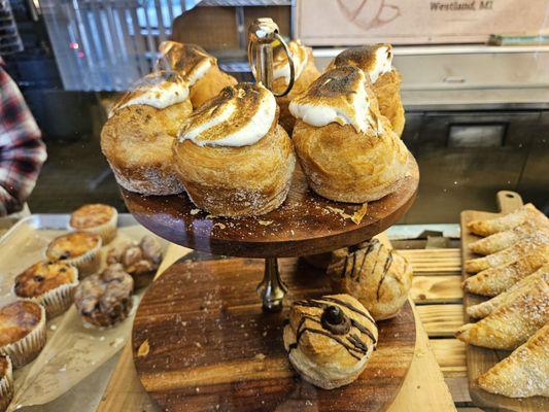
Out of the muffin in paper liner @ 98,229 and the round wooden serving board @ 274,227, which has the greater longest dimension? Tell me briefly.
Larger one: the round wooden serving board.
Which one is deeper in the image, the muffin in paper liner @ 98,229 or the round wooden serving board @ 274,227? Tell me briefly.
The muffin in paper liner is the more distant one.
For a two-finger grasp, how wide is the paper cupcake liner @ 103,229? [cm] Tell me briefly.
Close to 7.0 centimetres.
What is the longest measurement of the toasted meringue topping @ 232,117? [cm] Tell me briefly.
close to 7.6 centimetres
